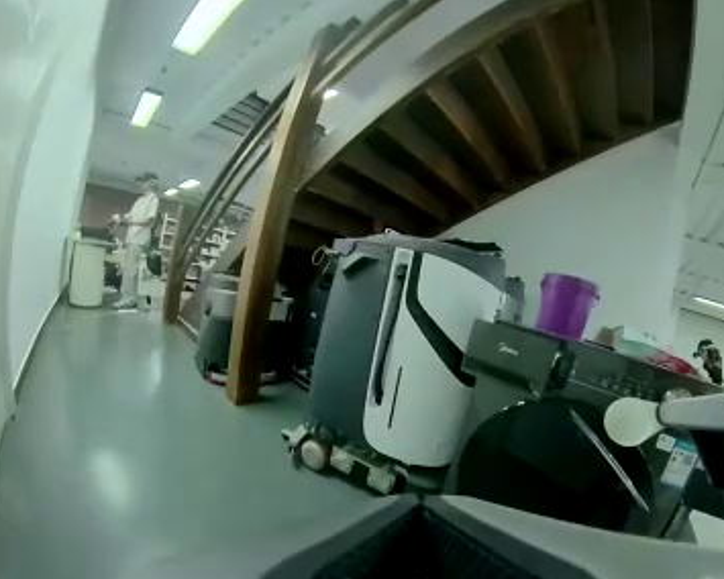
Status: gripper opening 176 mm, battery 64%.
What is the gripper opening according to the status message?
The gripper opening is 176 mm.
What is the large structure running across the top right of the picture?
A wooden staircase
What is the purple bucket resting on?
The purple bucket is on top of a dark front-loading washing machine.
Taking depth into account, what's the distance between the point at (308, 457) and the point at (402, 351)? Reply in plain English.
About 671 millimetres, straight-line.
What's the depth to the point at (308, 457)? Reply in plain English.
That's 1240 millimetres.
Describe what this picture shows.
An indoor workspace with a green floor, where a white and grey wheeled machine and a dark washing machine stand by a wooden staircase, and a person in light clothing stands in the background.
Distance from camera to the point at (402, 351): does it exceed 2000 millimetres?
Nope
